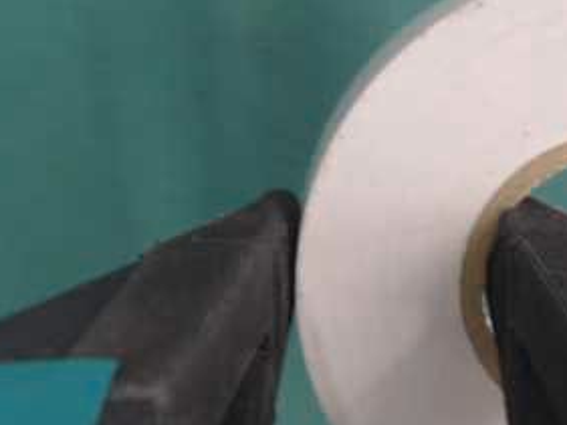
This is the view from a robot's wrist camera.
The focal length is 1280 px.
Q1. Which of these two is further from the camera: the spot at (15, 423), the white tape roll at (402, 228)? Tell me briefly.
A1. the white tape roll at (402, 228)

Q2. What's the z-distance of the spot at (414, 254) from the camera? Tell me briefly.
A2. Around 13.9 cm.

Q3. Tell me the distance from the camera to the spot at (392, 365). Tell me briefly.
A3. 14.2 cm from the camera.

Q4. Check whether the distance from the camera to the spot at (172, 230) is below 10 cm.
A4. No

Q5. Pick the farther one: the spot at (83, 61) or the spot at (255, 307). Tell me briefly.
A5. The spot at (83, 61), I'd say.

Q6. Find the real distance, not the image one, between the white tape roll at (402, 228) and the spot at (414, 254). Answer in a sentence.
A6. It's about 0.3 cm.

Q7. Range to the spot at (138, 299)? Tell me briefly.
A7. 11.3 cm or so.

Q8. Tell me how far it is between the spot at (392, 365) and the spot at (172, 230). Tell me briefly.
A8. approx 9.8 cm

